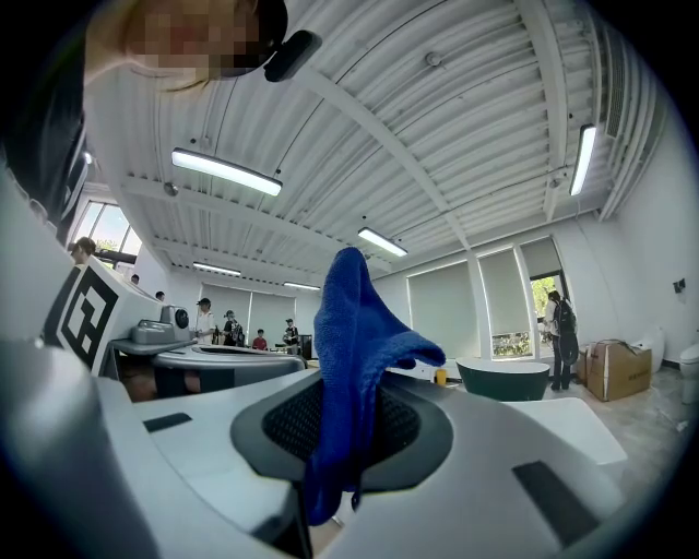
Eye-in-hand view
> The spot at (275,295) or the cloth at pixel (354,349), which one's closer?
The cloth at pixel (354,349).
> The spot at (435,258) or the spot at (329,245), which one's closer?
The spot at (329,245).
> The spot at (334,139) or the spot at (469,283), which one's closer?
The spot at (334,139).
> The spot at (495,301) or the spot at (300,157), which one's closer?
The spot at (300,157).
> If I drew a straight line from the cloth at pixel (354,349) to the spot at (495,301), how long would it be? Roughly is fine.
3.9 metres.
